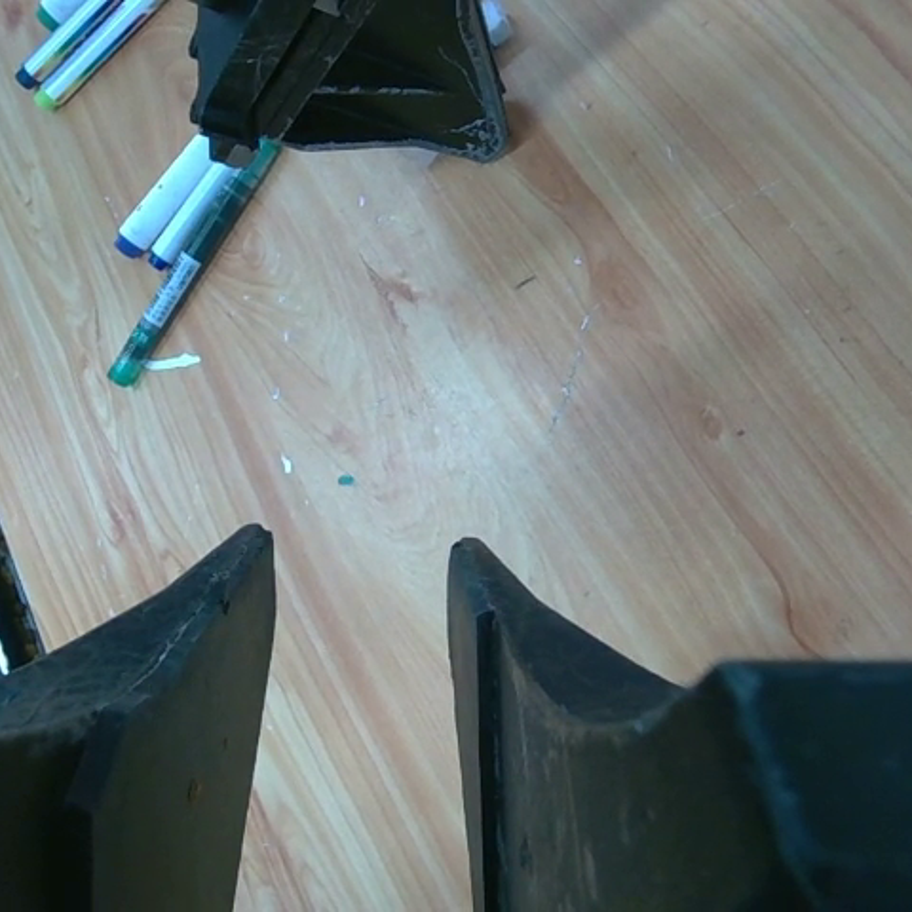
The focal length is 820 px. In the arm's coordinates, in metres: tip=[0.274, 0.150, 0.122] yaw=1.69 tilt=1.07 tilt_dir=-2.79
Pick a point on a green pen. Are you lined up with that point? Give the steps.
Green pen: pixel (223, 217)
Spot straight below the gripper: (520, 557)
Error right in the image ≈ -0.109 m
Error up in the image ≈ 0.129 m
Image right, in the arm's axes = (cos(yaw), sin(yaw)) = (cos(1.69), sin(1.69)) = (-0.119, 0.993)
Image up, in the arm's axes = (-sin(yaw), cos(yaw)) = (-0.993, -0.119)
Move = error right × image right + error up × image up = -0.109 × (-0.119, 0.993) + 0.129 × (-0.993, -0.119) = (-0.115, -0.124) m
Target = tip + move = (0.274, 0.150) + (-0.115, -0.124) = (0.159, 0.026) m
Distance to move = √((-0.115)² + (-0.124)²) = 0.169 m
Lined up (within 0.02 m)? 0.169 ≥ 0.02, so no
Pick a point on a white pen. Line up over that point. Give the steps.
White pen: pixel (154, 209)
Spot straight below the gripper: (520, 557)
Error right in the image ≈ -0.138 m
Error up in the image ≈ 0.135 m
Image right, in the arm's axes = (cos(yaw), sin(yaw)) = (cos(1.69), sin(1.69)) = (-0.119, 0.993)
Image up, in the arm's axes = (-sin(yaw), cos(yaw)) = (-0.993, -0.119)
Move = error right × image right + error up × image up = -0.138 × (-0.119, 0.993) + 0.135 × (-0.993, -0.119) = (-0.118, -0.153) m
Target = tip + move = (0.274, 0.150) + (-0.118, -0.153) = (0.156, -0.003) m
Distance to move = √((-0.118)² + (-0.153)²) = 0.193 m
Lined up before the move (within 0.02 m)? 0.193 ≥ 0.02, so no
